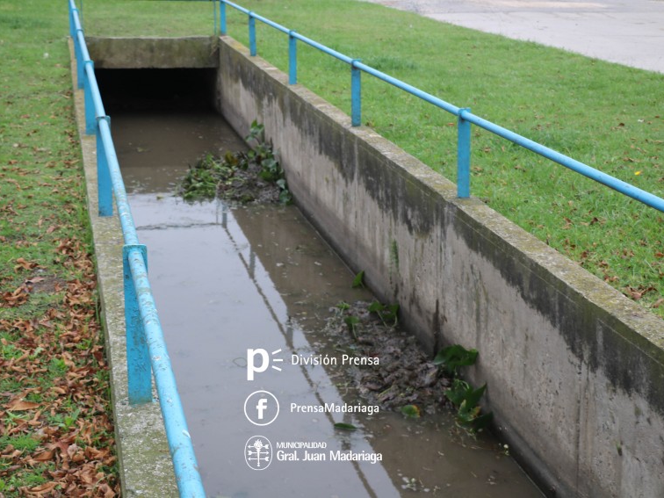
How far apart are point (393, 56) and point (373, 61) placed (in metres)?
1.17

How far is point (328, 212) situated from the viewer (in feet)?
34.5

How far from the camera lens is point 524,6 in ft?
80.0

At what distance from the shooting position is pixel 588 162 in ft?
28.4

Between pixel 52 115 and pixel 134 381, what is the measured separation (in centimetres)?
852

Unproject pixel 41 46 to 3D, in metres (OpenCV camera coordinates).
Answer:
(-5.47, -3.82, 18.00)

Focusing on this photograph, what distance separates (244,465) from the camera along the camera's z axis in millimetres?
6261

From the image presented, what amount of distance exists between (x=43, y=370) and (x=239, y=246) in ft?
17.3

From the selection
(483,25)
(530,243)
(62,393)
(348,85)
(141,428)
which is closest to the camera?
(141,428)

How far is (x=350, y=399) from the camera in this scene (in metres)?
7.14

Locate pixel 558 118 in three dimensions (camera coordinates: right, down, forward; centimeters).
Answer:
(249, -144, 1064)

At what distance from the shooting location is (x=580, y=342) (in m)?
5.38

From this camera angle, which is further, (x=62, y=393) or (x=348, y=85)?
(x=348, y=85)

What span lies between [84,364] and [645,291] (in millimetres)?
3427

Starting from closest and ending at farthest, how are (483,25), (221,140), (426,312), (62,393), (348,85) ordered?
(62,393) → (426,312) → (348,85) → (221,140) → (483,25)

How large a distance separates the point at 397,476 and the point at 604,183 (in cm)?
238

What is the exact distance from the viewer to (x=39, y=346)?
5.65 meters

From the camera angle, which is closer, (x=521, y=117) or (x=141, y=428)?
(x=141, y=428)

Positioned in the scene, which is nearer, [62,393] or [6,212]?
[62,393]

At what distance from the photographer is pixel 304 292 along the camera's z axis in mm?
9216

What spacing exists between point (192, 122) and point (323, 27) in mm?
3619

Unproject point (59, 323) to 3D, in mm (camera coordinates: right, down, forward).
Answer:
(-1704, 466, 5975)

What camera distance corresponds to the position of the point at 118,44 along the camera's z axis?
55.2 ft
